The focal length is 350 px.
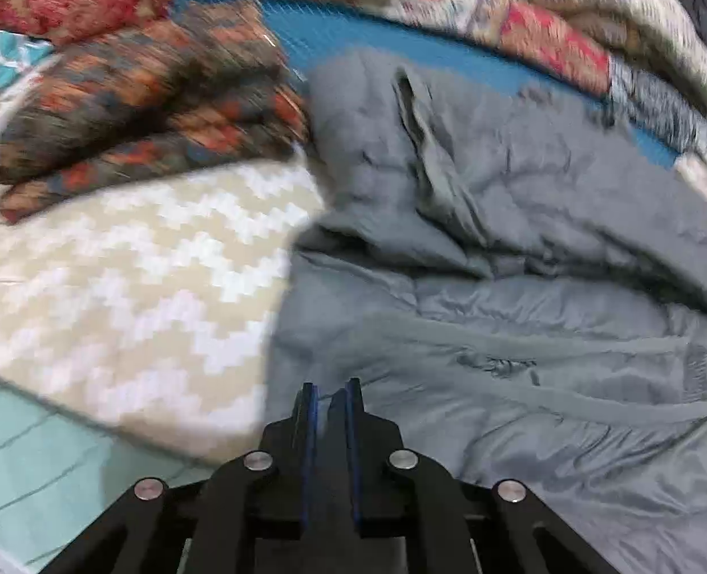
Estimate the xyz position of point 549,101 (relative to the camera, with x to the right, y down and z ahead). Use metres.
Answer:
(0.176, -0.166, 0.245)

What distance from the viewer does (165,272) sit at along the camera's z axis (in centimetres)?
14.4

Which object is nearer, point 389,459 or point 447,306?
point 389,459

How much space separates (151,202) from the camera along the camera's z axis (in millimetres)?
164

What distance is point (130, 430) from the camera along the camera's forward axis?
10.4cm

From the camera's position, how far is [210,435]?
113mm

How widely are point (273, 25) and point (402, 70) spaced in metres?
0.324

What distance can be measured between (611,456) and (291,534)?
138 mm

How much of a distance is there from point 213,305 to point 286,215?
2.52 inches

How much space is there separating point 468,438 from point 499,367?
33mm

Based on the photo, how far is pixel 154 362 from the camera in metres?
0.121

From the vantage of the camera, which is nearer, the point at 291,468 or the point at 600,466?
the point at 291,468

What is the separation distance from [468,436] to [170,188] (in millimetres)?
191

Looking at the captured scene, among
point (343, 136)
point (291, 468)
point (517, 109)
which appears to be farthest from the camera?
point (517, 109)

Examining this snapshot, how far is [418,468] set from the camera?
0.070 meters

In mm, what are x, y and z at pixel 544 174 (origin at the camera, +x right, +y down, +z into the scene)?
(116, -69, 183)

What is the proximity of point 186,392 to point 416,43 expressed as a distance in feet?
1.645

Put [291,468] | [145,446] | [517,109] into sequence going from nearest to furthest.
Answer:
[291,468] → [145,446] → [517,109]

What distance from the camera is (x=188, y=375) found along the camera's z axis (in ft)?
0.402

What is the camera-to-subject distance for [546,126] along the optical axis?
8.19 inches

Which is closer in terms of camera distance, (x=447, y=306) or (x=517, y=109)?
(x=447, y=306)

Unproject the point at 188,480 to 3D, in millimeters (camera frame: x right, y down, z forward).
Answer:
(-58, 69, 101)

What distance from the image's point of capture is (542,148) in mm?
194
